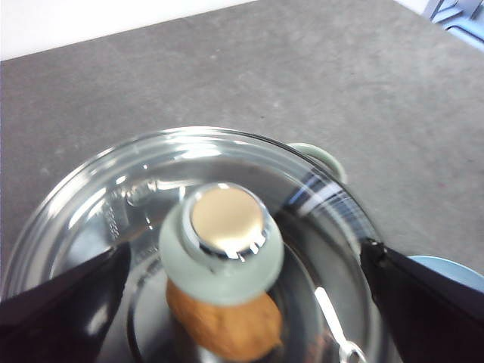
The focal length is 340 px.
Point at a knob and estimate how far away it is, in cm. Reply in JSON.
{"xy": [221, 232], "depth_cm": 17.8}
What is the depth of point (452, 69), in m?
0.69
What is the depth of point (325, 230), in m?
0.29
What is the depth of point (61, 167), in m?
0.41
